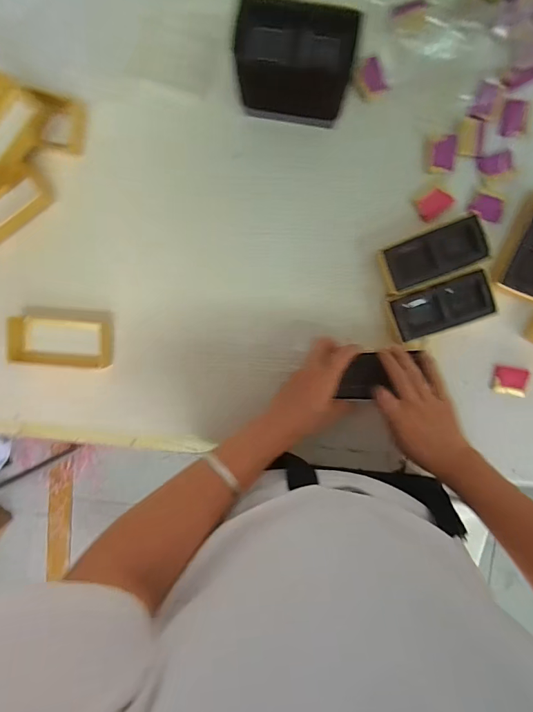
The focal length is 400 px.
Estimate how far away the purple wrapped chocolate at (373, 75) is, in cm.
44.2
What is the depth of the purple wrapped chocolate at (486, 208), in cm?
45.8
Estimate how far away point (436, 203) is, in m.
0.463
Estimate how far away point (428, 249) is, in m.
0.445
